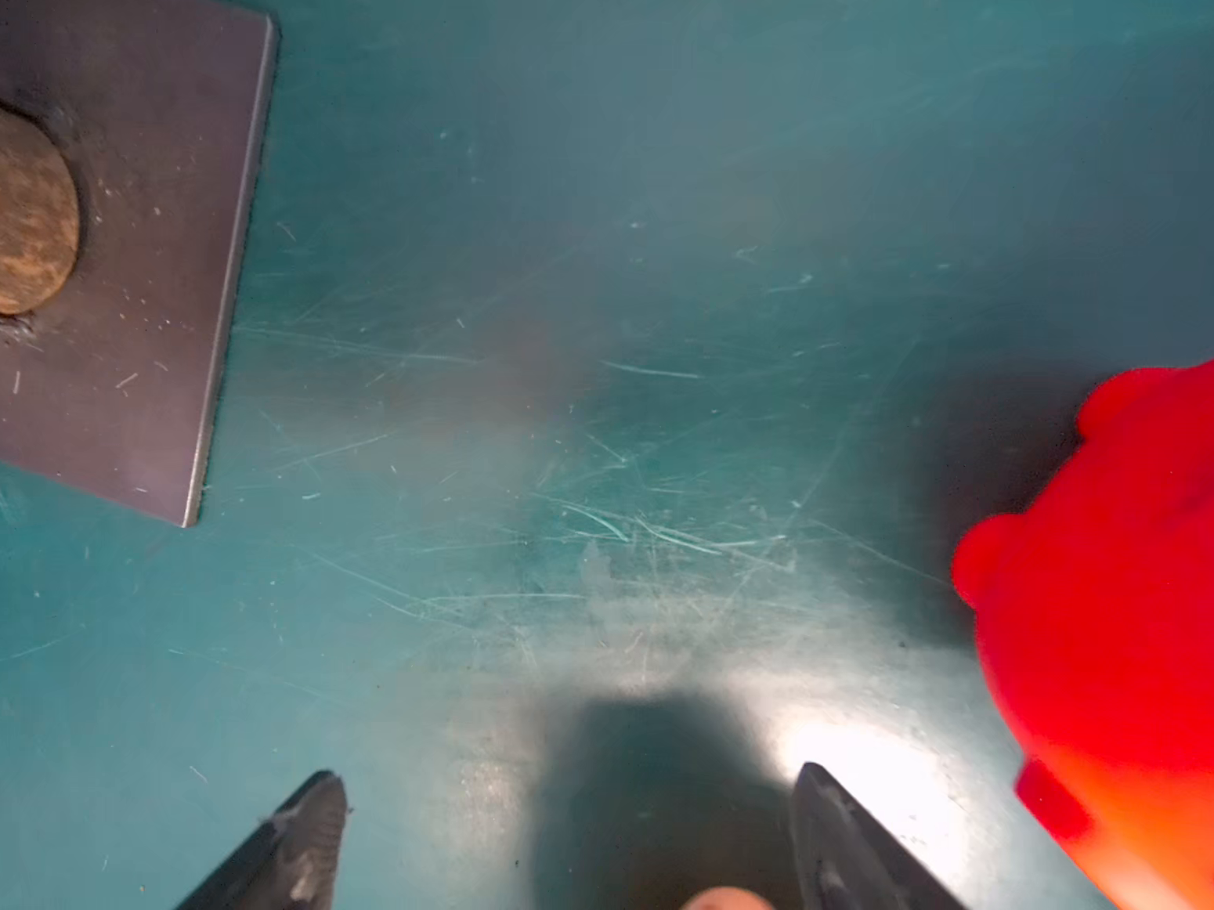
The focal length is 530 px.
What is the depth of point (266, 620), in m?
0.182
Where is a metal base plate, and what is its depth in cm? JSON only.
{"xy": [146, 296], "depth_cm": 16.6}
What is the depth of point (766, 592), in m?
0.160
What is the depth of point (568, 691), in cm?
17.3
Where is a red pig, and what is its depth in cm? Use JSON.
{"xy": [1154, 621], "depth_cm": 9.1}
